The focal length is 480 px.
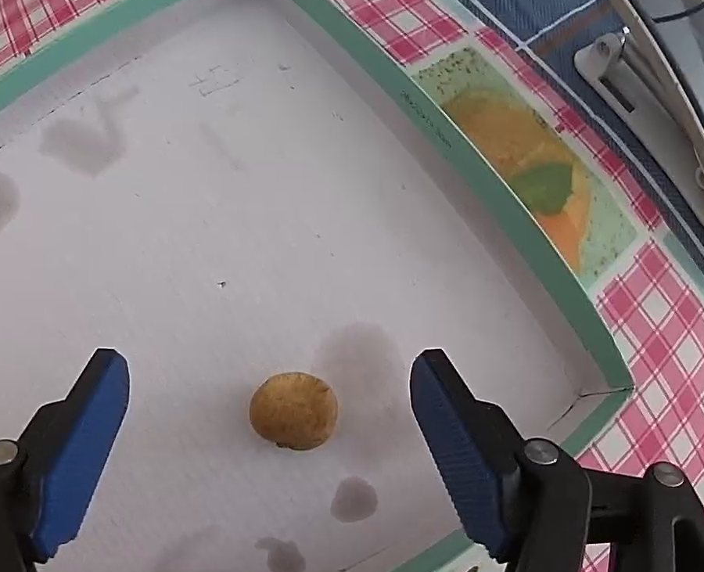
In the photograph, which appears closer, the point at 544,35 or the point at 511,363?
the point at 511,363

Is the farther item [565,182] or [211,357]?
[565,182]

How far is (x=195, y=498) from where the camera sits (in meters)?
0.141

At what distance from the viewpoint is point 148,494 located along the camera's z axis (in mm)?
139

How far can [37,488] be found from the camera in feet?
0.194

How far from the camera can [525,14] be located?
8.05 inches

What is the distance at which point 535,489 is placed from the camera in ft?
0.240

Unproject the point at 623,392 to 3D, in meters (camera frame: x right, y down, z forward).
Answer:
(0.088, 0.036, 0.134)

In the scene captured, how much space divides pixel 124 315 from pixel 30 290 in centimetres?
4.3

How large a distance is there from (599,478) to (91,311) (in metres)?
0.161

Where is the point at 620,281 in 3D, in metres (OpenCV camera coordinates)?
(0.109, 0.001, 0.172)

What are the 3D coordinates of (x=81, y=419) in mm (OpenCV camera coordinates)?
(-49, 26, 77)

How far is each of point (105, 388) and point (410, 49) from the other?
18.2 centimetres

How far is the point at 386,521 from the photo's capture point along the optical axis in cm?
14.4

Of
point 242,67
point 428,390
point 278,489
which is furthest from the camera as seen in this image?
point 242,67

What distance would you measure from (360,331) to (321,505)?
0.192 ft

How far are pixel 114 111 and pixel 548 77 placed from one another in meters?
0.196

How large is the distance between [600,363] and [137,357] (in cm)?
15.4

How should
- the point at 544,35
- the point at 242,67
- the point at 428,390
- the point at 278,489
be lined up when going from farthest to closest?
the point at 544,35, the point at 242,67, the point at 278,489, the point at 428,390

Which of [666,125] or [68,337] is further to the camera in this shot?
[666,125]

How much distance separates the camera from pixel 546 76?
19.6 cm

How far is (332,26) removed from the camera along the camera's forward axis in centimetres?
17.2

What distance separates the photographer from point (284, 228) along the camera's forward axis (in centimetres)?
16.5
